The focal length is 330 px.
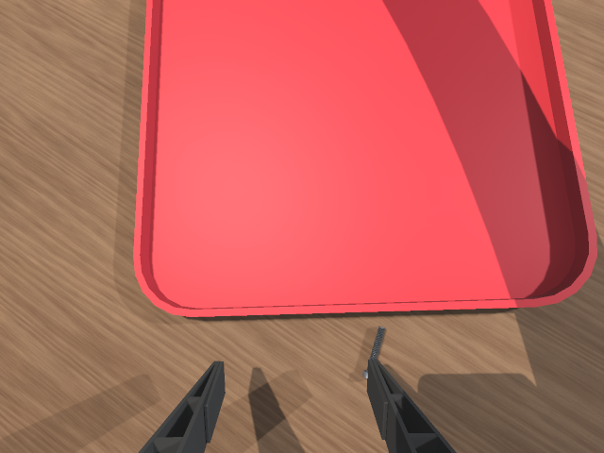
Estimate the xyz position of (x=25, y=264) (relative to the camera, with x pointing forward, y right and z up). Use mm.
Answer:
(204, -174, -24)

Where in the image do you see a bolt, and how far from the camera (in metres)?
(376,347), 0.173 metres

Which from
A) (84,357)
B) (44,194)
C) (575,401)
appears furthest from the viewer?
(44,194)

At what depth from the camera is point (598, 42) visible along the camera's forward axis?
19.5 centimetres

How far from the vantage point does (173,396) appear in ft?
0.60

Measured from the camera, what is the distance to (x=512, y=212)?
0.591 ft

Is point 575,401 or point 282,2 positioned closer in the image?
point 575,401

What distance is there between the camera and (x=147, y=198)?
7.73 inches

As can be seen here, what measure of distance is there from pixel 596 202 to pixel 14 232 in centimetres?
34.9

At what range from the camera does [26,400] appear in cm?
18.9

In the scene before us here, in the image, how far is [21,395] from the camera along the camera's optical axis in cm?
19.0

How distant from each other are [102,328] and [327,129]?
7.07 inches

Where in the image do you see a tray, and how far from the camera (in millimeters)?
(358, 158), 193 millimeters

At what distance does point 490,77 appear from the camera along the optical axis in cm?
19.4

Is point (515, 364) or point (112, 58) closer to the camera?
point (515, 364)

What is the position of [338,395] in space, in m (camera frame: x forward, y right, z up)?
(0.175, 0.020, -0.091)

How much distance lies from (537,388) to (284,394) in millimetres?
131

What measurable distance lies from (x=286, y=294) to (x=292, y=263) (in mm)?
18

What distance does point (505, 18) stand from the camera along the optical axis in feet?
0.66
